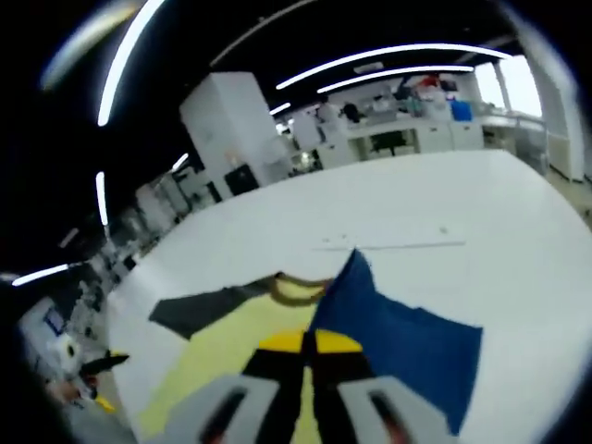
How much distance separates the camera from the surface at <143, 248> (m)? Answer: 4.04 meters or so.
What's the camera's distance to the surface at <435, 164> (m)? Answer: I'd estimate 0.54 meters.
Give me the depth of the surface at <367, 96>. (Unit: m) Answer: Approximately 4.81 meters.
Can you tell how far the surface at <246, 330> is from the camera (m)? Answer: That's 0.28 meters.
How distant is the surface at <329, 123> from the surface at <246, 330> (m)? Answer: About 2.35 meters apart.
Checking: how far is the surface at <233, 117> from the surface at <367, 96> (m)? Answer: Looks like 4.96 meters.
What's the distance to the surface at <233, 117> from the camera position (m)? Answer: The camera is 2.20 meters from the surface at <233, 117>.
